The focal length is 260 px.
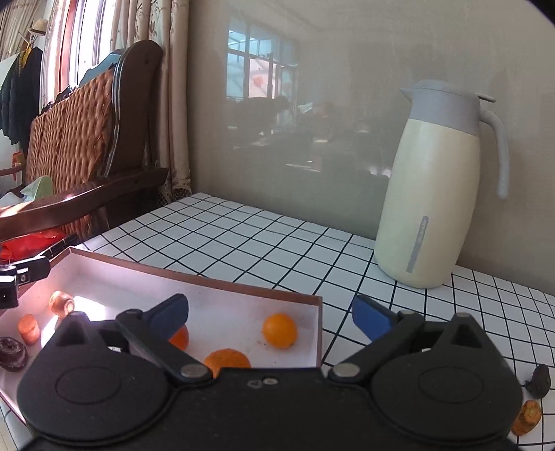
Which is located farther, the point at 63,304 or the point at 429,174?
the point at 429,174

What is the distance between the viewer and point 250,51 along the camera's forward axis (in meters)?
0.449

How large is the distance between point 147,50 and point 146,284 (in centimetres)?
56.2

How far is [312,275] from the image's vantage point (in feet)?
1.135

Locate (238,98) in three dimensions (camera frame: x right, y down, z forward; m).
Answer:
(-0.073, -0.301, 0.510)

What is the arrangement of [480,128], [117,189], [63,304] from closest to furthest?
[63,304]
[480,128]
[117,189]

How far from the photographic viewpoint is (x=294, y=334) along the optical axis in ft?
0.737

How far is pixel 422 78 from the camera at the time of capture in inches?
12.44

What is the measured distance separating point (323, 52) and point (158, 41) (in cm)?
43.3

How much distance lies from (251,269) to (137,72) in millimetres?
533

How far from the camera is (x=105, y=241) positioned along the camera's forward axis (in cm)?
38.8

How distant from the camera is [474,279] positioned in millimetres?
331

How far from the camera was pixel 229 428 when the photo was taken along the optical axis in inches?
1.54

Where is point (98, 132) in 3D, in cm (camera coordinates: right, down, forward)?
(-42.2, -25.1, 48.9)

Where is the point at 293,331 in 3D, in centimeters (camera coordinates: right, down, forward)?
(2.0, 8.8, 22.5)

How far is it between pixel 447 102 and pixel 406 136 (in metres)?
0.076

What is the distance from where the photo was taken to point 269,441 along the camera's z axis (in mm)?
36

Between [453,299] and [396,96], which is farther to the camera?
[396,96]

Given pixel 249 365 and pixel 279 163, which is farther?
pixel 279 163

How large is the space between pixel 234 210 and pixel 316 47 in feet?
1.215

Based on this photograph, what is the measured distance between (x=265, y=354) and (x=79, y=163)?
680 millimetres

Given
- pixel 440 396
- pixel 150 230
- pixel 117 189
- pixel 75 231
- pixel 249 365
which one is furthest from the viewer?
pixel 75 231

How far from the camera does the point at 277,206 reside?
56.1 centimetres
